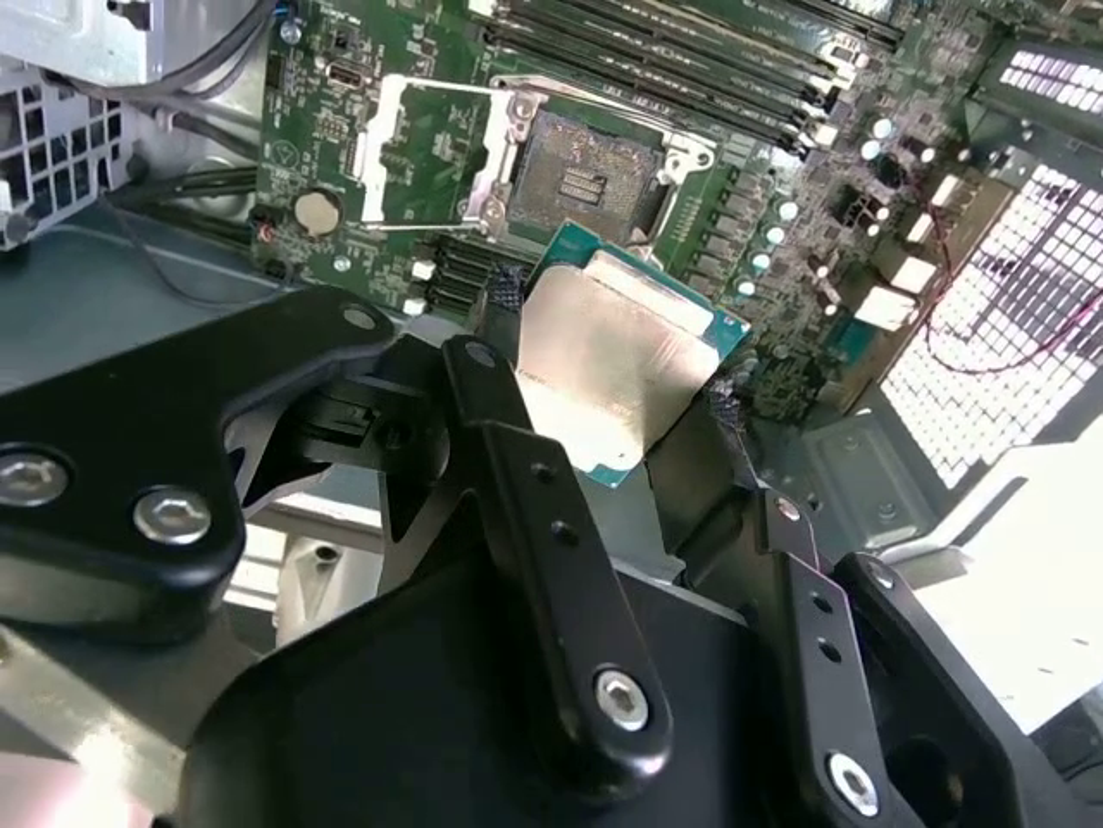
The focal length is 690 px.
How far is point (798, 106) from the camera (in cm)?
28.5
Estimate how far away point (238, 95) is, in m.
0.306
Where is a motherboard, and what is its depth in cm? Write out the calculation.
Pixel: (748, 145)
Edges: (255, 211), (914, 211)
Apparent size = 914 − 255 = 659 px
Physical size ≈ 30.4 cm
Depth = focal length × physical size / apparent size = 690 × 30.4 / 659 = 31.8 cm
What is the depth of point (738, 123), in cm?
29.3
